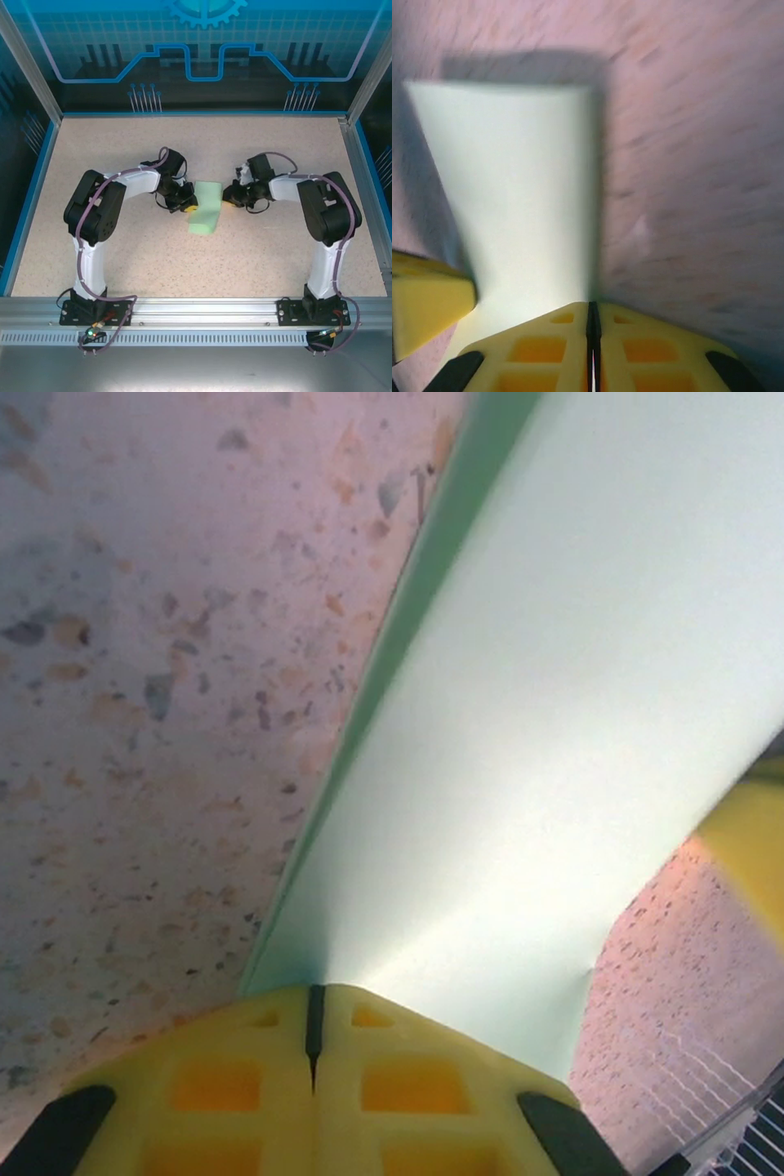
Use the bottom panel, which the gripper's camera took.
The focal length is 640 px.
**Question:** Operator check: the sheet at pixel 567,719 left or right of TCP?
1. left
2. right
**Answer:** 2. right

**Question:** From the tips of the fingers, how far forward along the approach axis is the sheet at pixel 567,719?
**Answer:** 0.7 inches.

